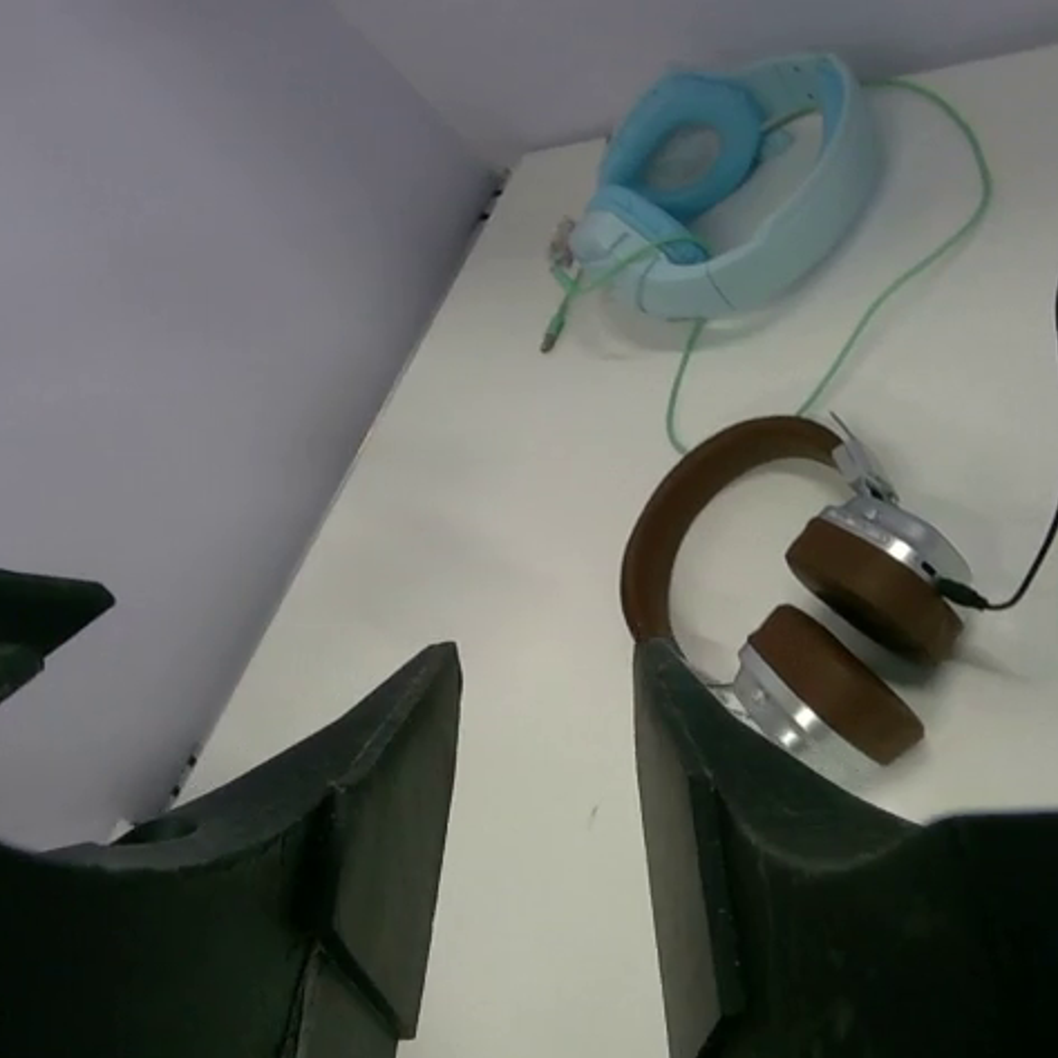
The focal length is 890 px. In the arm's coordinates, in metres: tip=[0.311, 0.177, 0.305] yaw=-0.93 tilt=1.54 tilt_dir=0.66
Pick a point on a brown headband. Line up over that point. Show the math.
Brown headband: pixel (759, 441)
Spot straight below the gripper: (1022, 958)
Offset right in the image: about -0.050 m
Offset up in the image: about 0.266 m
Image right, in the arm's axes = (cos(yaw), sin(yaw)) = (cos(-0.93), sin(-0.93)) = (0.598, -0.802)
Image up, in the arm's axes = (-sin(yaw), cos(yaw)) = (0.802, 0.598)
Move = offset right * image right + offset up * image up = -0.050 * (0.598, -0.802) + 0.266 * (0.802, 0.598) = (0.183, 0.199) m
Target = tip + move = (0.311, 0.177) + (0.183, 0.199) = (0.494, 0.376) m
Length of the move = sqrt(0.183^2 + 0.199^2) = 0.270 m
Already lined up (within 0.02 m)? 0.270 >= 0.02, so no
